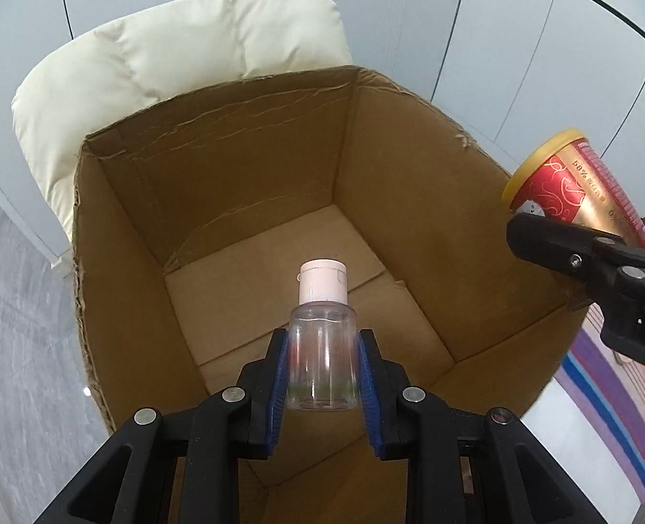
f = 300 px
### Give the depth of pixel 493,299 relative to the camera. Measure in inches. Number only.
9.5

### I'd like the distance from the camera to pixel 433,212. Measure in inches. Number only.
10.7

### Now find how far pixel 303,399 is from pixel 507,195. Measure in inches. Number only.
4.7

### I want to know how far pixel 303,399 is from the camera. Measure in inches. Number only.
4.1

